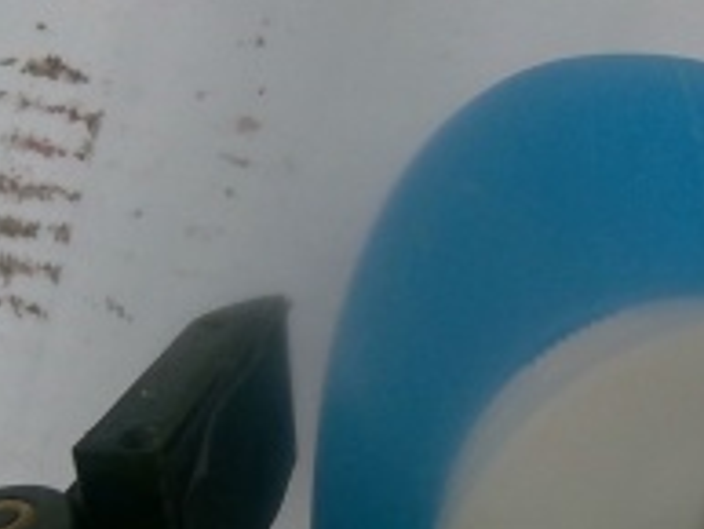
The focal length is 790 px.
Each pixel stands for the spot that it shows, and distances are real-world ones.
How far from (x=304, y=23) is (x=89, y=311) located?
100 millimetres

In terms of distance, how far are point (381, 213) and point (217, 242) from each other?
0.153 ft

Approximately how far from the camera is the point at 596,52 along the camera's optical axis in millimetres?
213

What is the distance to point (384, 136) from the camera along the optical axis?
222mm

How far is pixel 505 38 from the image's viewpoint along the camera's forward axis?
0.710ft

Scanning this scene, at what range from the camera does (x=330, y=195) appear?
0.736 ft

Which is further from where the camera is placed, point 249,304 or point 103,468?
point 249,304

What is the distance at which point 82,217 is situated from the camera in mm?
233

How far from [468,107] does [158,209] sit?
0.296 feet

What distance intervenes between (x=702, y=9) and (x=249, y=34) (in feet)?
0.408

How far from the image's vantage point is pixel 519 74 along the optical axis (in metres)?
0.214

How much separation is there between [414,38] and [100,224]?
0.101 m

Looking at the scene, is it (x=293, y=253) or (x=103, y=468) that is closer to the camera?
(x=103, y=468)

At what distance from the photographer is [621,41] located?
0.213 m

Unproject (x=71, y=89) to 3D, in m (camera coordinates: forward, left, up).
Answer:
(0.231, 0.076, 0.048)

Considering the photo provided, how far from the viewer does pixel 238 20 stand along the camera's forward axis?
22.5cm

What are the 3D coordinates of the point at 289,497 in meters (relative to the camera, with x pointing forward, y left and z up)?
(0.229, 0.017, -0.067)

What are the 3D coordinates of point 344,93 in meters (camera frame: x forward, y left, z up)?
(0.222, 0.001, 0.047)

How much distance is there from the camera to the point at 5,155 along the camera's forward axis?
0.769ft

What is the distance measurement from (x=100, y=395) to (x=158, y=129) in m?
0.077
